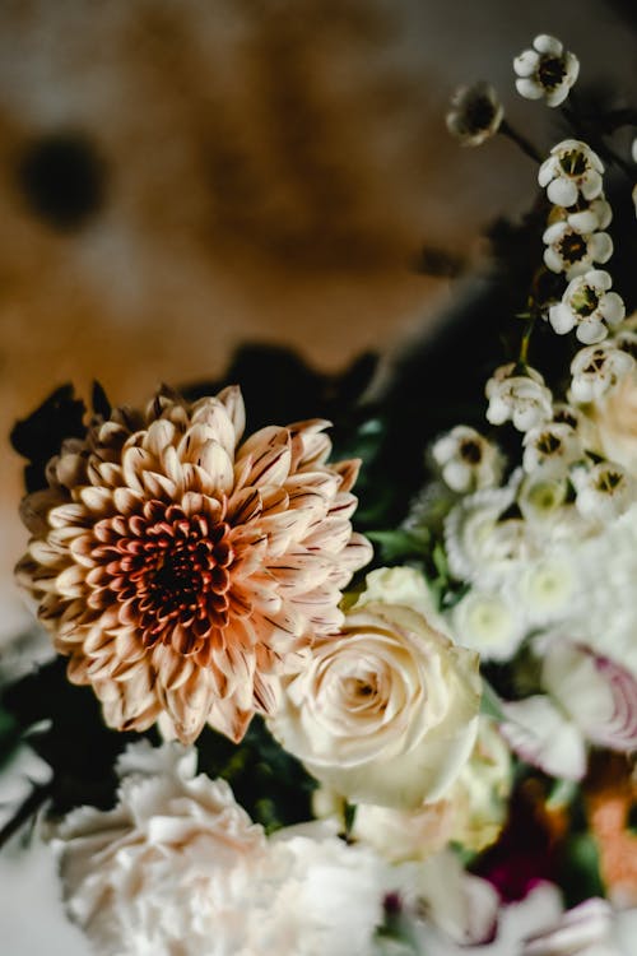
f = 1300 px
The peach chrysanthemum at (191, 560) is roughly 0.09 m across.
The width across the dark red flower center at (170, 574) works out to 0.04 m.
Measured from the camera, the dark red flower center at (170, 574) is 0.35 m away.
